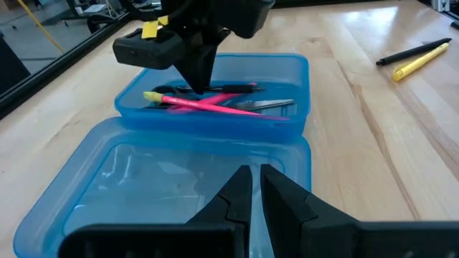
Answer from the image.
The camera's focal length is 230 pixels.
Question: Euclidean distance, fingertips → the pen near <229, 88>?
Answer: around 21.0 cm

